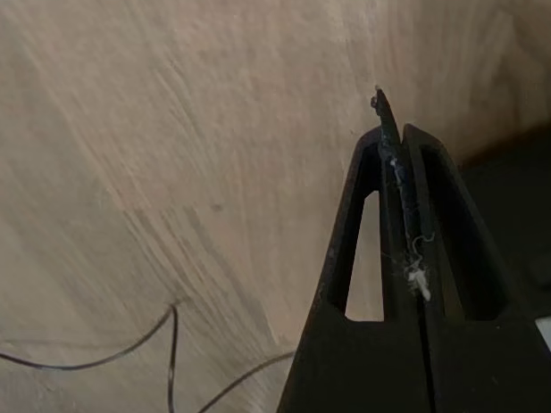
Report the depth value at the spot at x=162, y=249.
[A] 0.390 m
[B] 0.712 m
[B] 0.712 m
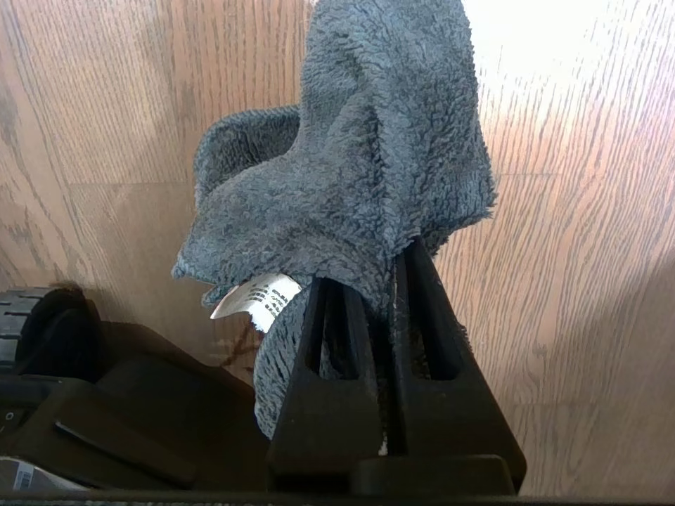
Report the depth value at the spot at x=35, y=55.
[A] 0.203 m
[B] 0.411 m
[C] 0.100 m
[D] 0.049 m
[B] 0.411 m
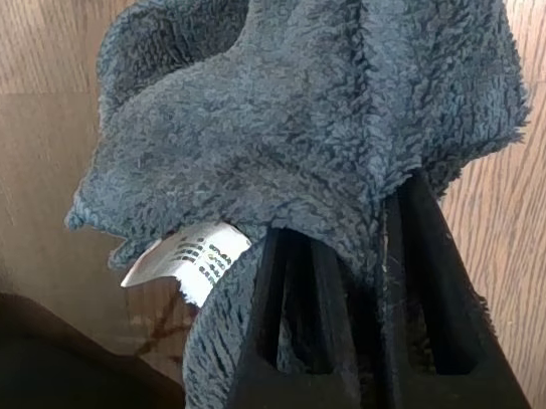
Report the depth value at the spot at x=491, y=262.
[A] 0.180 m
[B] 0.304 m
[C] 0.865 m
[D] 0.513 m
[D] 0.513 m
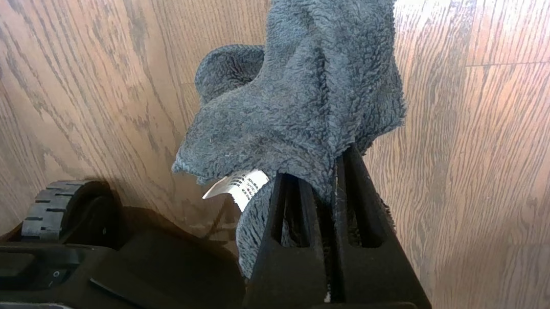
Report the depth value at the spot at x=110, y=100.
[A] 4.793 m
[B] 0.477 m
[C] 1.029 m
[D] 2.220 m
[B] 0.477 m
